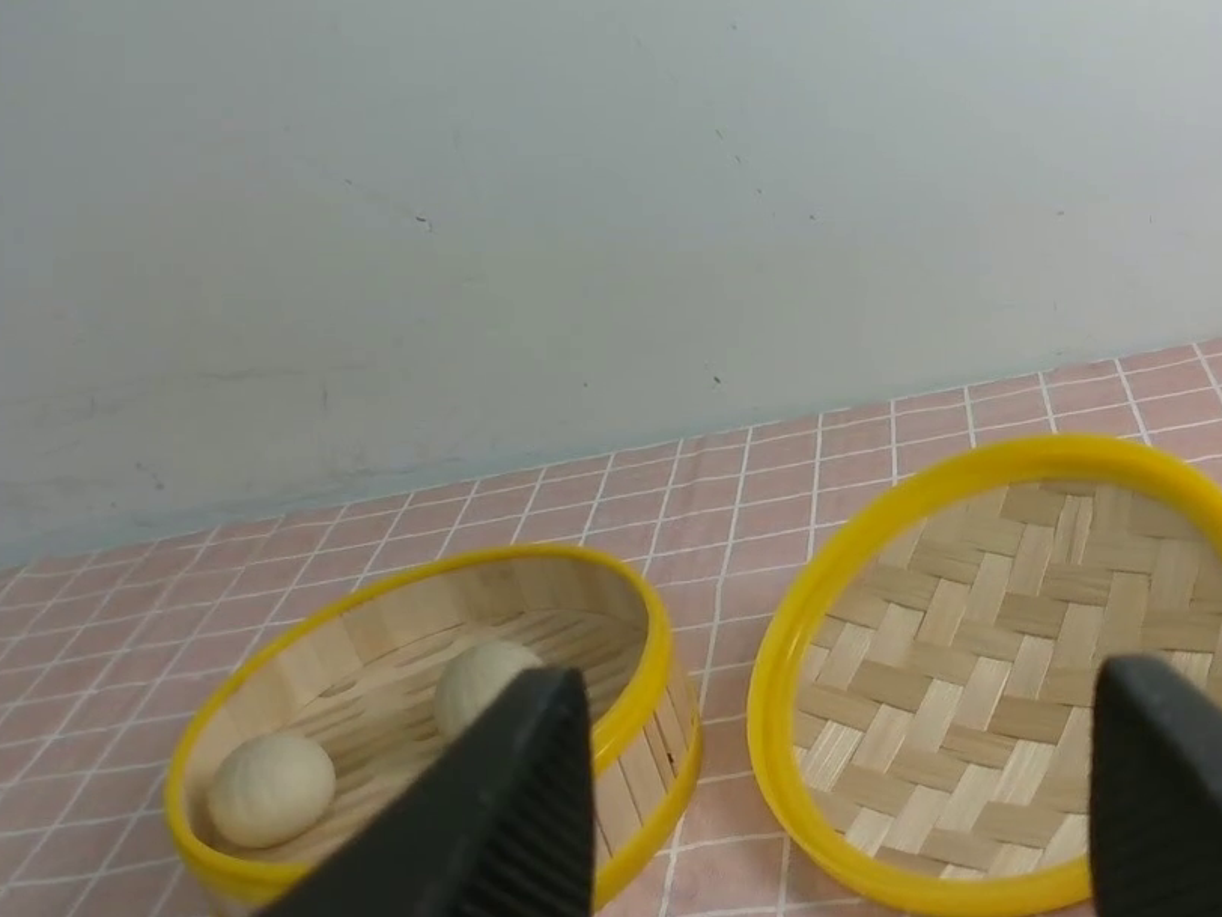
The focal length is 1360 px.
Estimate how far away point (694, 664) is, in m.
0.681
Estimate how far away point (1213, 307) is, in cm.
84.8
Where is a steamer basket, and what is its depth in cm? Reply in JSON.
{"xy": [339, 682], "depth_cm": 68.8}
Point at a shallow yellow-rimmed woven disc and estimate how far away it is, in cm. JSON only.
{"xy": [1055, 554], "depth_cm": 60.2}
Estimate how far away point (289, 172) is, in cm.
83.6
